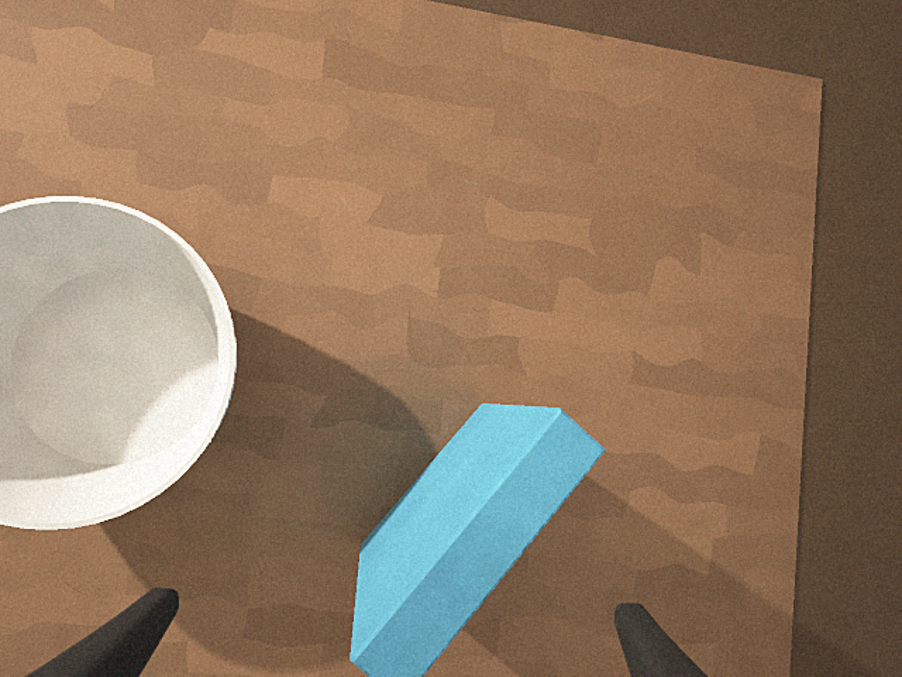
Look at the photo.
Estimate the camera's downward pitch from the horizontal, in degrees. 81°
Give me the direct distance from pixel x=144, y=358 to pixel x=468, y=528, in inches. 6.3 inches
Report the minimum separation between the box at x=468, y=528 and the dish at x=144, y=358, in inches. 2.6 inches
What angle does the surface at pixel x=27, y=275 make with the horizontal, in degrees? 67°
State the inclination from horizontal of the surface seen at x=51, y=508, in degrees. 75°
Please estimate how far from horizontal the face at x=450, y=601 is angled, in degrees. 0°
